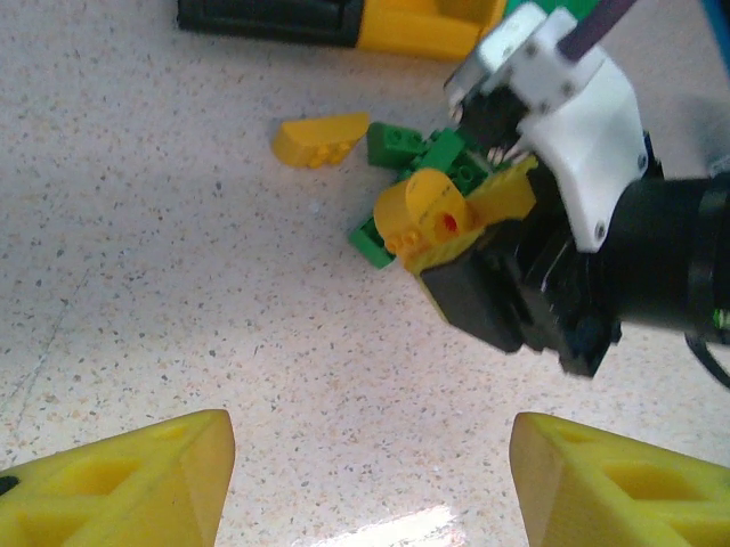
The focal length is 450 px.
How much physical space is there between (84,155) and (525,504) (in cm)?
28.0

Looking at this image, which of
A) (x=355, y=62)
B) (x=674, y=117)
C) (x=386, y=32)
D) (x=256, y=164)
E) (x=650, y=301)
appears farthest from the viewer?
(x=674, y=117)

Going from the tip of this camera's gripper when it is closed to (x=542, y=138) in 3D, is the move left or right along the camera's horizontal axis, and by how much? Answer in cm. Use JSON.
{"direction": "right", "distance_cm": 5.4}

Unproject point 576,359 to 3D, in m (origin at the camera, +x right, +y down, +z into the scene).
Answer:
(0.081, 0.033, 0.168)

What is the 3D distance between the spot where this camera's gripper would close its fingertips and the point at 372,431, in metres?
0.20

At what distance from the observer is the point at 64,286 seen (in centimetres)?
23.3

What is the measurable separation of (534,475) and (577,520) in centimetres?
1.6

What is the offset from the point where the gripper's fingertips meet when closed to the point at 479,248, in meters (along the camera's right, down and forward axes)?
(0.044, -0.044, 0.083)

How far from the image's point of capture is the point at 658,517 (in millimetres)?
55

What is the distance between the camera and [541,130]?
0.14 metres

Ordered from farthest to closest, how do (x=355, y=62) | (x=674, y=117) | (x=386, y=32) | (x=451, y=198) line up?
(x=674, y=117) → (x=355, y=62) → (x=386, y=32) → (x=451, y=198)

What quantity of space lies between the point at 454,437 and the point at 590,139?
0.22 meters

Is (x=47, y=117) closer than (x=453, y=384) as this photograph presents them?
Yes

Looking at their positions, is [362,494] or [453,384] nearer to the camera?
[362,494]

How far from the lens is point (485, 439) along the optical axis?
31.2 cm

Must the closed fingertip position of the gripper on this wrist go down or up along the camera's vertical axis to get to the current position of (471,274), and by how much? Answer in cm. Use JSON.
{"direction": "up", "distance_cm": 3.4}

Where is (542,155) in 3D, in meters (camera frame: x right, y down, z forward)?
(0.057, -0.038, 0.142)

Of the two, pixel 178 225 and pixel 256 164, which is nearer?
pixel 178 225

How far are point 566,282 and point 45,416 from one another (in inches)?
9.65

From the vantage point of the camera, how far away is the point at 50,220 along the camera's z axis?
23.8 cm

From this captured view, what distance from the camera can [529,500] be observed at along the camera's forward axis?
0.08 metres

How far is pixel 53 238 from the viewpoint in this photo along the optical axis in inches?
9.32

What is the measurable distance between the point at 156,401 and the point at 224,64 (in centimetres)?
22.5

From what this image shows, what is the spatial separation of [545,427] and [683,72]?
685 millimetres

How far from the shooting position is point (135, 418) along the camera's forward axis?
0.757 ft

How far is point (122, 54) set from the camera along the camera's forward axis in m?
0.28

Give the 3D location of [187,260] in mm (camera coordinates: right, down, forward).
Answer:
(-105, -7, 262)
